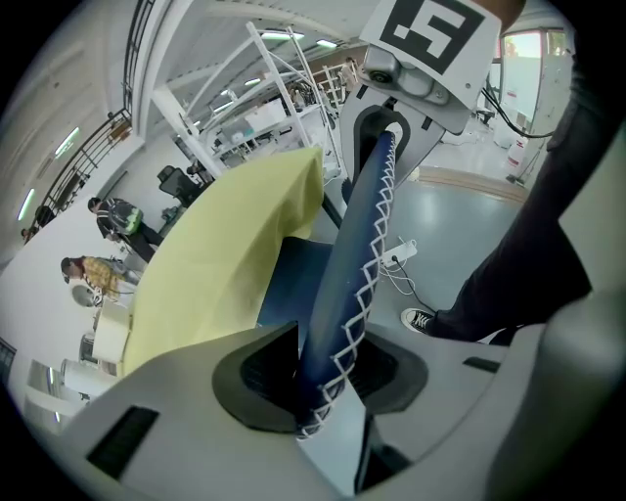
1. how much further is the spot at column 321, row 138 than the spot at column 393, row 268 from the cam
A. 2.4 feet
B. 1.2 feet
A
2. Going by depth from the camera, is the spot at column 406, row 184 the nearer one relative to the spot at column 198, row 328?
A. Yes
B. No
B
3. Find which of the spot at column 233, row 315 and the spot at column 202, row 163 lies farther from the camera.
A. the spot at column 233, row 315
B. the spot at column 202, row 163
B
4. How far back from the lens is the spot at column 185, row 204?
A. 15.7 feet
B. 25.2 feet
C. 9.8 feet
D. 6.1 feet
D
5. Determine the distance from the spot at column 233, row 315 to the spot at column 321, row 138.
A. 6.6 feet
B. 3.8 feet
A
